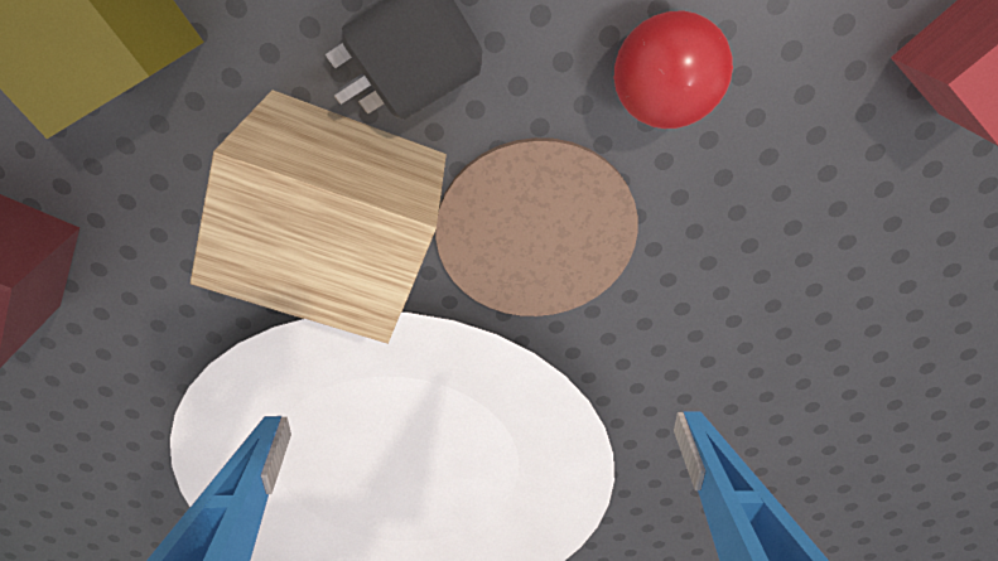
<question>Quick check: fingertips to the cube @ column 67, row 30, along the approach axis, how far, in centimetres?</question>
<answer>12.3cm</answer>
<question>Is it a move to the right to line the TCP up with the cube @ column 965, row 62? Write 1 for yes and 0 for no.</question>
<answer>1</answer>
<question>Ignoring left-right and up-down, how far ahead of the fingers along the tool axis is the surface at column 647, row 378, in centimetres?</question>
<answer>17.1cm</answer>
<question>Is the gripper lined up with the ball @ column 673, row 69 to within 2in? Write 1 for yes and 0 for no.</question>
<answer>0</answer>
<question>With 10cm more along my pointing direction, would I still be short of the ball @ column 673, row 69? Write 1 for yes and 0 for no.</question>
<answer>1</answer>
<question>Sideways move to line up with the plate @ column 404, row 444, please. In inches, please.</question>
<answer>Left by 1.7in</answer>
